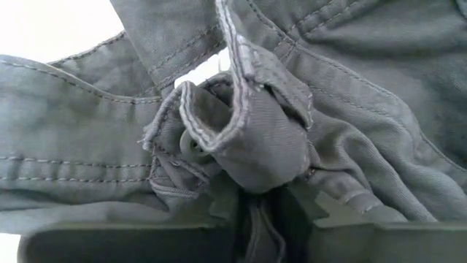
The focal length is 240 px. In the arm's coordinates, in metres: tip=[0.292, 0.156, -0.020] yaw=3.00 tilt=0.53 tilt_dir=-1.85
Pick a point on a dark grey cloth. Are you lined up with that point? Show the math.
Dark grey cloth: pixel (248, 139)
Spot straight below the gripper: (255, 171)
Offset right in the image ≈ -0.009 m
Offset up in the image ≈ 0.010 m
Image right, in the arm's axes = (cos(yaw), sin(yaw)) = (cos(3.00), sin(3.00)) = (-0.990, 0.141)
Image up, in the arm's axes = (-sin(yaw), cos(yaw)) = (-0.141, -0.990)
Move = offset right * image right + offset up * image up = -0.009 * (-0.990, 0.141) + 0.010 * (-0.141, -0.990) = (0.007, -0.011) m
New position = tip + move = (0.292, 0.156) + (0.007, -0.011) = (0.299, 0.145) m
Distance to move = sqrt(0.007^2 + (-0.011)^2) = 0.013 m
Lined up (within 0.02 m)? 0.013 < 0.02, so yes
